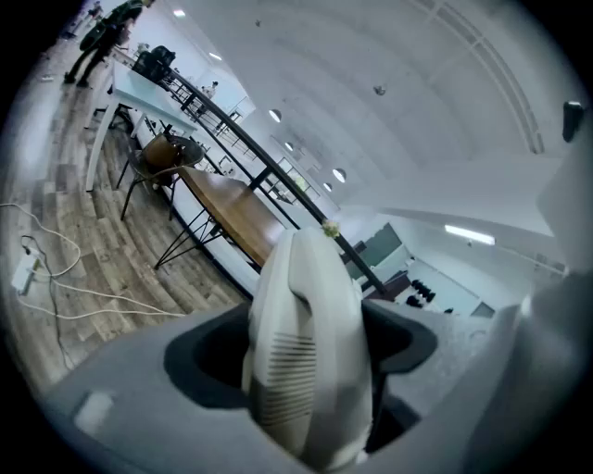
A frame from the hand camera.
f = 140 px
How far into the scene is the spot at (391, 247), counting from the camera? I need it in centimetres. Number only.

464.4

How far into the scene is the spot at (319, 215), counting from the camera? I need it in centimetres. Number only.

142.2

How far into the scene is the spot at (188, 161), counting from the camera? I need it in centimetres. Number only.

113.3

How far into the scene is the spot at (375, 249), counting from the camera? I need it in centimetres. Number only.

464.6

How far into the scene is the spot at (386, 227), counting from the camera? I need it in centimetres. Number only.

452.2

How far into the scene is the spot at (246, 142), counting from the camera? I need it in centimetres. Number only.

128.5

